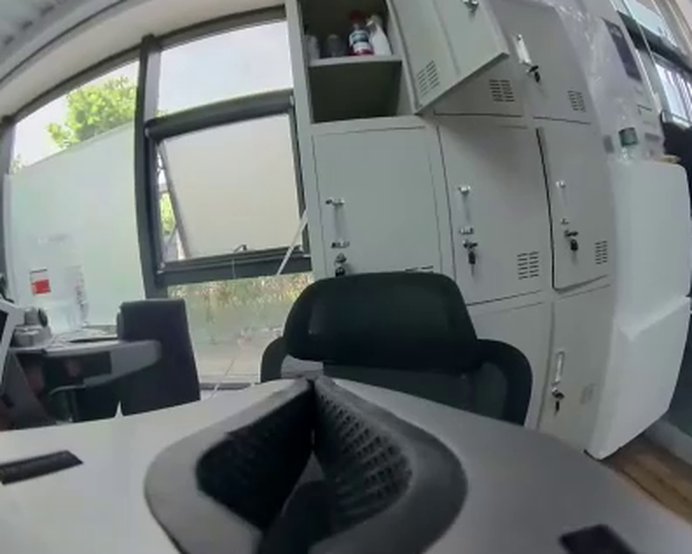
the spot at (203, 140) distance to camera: 122.5 centimetres.
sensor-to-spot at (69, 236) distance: 80.6 centimetres.
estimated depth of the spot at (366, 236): 57.2 centimetres.
